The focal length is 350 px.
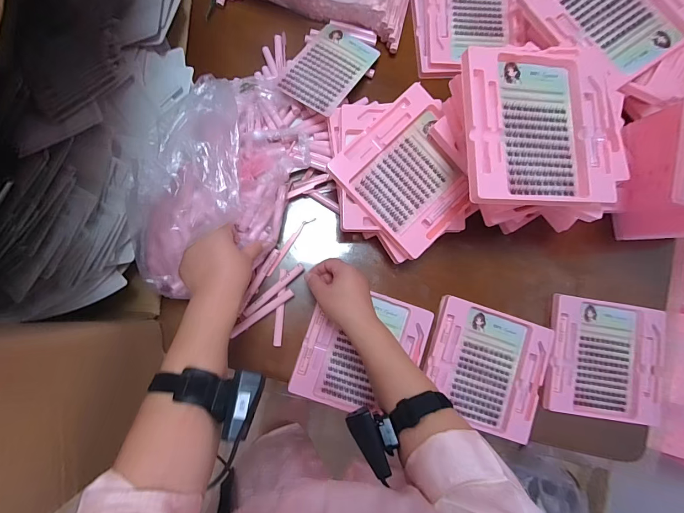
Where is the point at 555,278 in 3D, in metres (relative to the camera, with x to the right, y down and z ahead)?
(0.381, 0.040, 0.636)

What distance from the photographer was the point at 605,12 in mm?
566

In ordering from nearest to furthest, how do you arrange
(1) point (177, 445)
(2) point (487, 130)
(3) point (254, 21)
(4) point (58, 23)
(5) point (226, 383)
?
(1) point (177, 445)
(5) point (226, 383)
(2) point (487, 130)
(4) point (58, 23)
(3) point (254, 21)

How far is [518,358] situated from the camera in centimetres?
60.3

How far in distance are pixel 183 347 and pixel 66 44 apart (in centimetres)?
46.4

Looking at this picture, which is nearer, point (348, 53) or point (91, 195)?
point (91, 195)

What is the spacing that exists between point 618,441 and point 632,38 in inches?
26.02

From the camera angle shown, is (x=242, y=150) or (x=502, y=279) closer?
(x=242, y=150)

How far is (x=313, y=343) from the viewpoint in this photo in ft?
1.873

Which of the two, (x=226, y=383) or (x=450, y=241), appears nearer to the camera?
(x=226, y=383)

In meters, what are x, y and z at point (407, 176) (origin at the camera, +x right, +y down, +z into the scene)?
(0.099, -0.121, 0.539)

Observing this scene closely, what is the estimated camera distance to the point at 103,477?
0.312 meters

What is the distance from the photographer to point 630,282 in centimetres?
63.7

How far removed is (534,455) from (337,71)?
1.466 meters

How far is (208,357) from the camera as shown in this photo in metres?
0.388

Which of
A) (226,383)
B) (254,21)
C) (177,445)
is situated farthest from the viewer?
(254,21)

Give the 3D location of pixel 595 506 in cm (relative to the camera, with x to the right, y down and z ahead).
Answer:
(94.2, 92.7, 132.7)

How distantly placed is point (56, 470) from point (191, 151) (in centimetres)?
35.7

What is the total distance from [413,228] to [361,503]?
35.0cm

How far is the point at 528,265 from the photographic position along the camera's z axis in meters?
0.639

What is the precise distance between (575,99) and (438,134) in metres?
0.173

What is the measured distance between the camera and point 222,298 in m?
0.423

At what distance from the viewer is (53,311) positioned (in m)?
0.436
